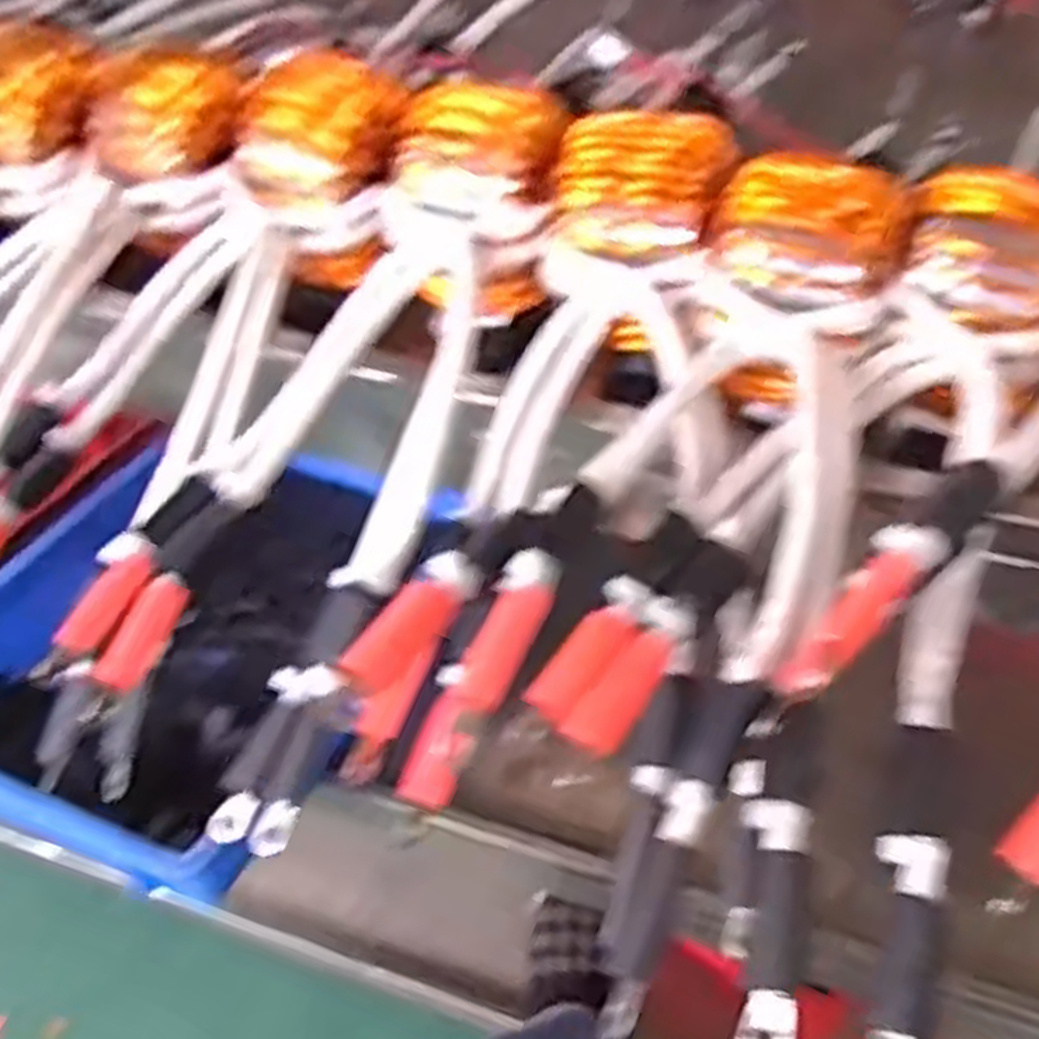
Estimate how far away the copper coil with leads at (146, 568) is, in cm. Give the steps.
Endpoints: (321, 50), (48, 789)
Real size ≈ 30.6 cm
Size in pixels = √((321 - 48)² + (789 - 50)²) = 788 px
Focal length ≈ 1070 px
Distance = focal length × real size / size in pixels = 1070 × 30.6 / 788 = 41.6 cm
